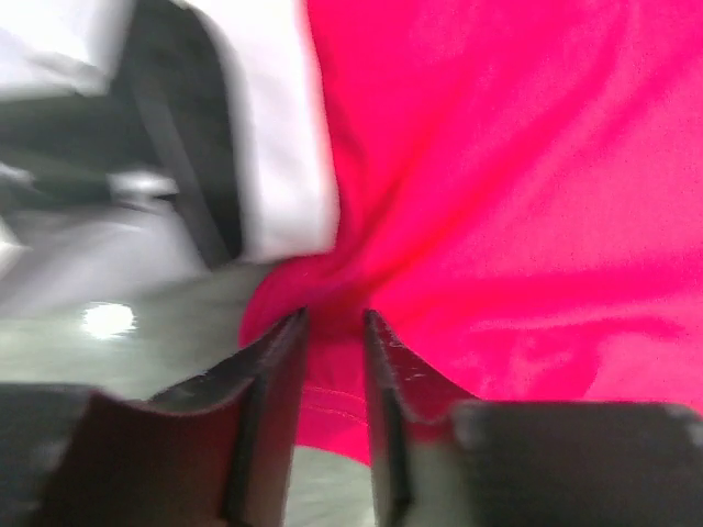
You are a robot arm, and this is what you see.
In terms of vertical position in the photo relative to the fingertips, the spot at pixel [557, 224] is further up.
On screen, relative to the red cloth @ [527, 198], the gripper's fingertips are lower.
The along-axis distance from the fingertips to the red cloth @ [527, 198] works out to 3.8 cm.
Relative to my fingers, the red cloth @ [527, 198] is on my right.
